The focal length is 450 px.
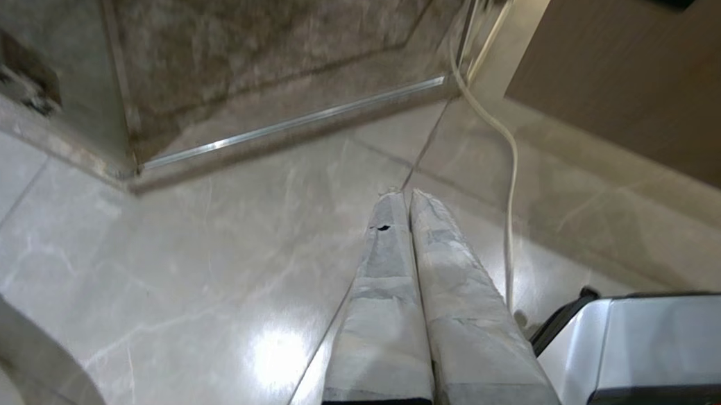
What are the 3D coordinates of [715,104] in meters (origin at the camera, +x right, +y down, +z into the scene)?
(0.332, -0.092, 0.426)

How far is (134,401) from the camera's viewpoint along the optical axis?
648 mm

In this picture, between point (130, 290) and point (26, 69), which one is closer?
point (26, 69)

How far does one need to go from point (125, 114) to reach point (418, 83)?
49.1 centimetres

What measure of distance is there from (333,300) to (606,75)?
0.462m

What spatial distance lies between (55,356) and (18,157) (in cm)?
34.6

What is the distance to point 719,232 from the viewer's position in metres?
0.711

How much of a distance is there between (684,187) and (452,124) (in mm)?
393

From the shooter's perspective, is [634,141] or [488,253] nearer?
[634,141]

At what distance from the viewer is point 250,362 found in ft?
2.170

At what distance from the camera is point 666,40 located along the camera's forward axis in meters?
0.392

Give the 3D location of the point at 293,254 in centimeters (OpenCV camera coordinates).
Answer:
(-10.7, 8.3, 71.2)

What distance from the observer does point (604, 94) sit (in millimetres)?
486

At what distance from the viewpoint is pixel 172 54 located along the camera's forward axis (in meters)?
0.813

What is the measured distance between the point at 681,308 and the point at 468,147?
40.4 centimetres

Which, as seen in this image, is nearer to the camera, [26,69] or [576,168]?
[26,69]

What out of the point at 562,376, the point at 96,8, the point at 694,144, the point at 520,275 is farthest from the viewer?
the point at 96,8

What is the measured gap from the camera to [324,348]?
2.212 feet

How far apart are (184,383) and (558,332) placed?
0.522m

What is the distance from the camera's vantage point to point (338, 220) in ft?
2.390

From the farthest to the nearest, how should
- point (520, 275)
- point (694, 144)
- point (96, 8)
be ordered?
point (96, 8), point (520, 275), point (694, 144)

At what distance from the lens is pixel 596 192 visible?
73.6 centimetres

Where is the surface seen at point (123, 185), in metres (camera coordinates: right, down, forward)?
(-0.389, -0.026, 0.745)
